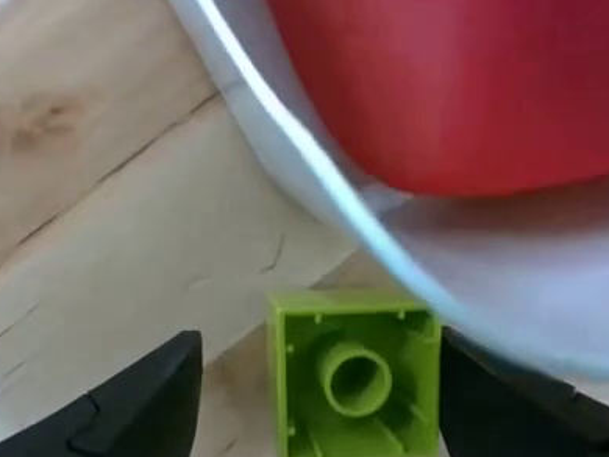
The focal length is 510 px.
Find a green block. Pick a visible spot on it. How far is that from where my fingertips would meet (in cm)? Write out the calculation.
Where the fingertips would meet: at (315, 348), depth ≈ 11.0 cm
Green block: at (355, 339), depth ≈ 10.2 cm
Ahead = object depth - fingertip depth = 10.2 - 11.0 = -0.8 cm
Right of the fingertips ≈ 0.8 cm
Down from the fingertips ≈ -0.3 cm
Total distance = √(ahead² + right² + down²) = √((-0.8)² + 0.8² + (-0.3)²) = 1.2 cm
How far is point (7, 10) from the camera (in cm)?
10.4
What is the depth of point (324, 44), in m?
0.080
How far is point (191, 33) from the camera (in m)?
0.107
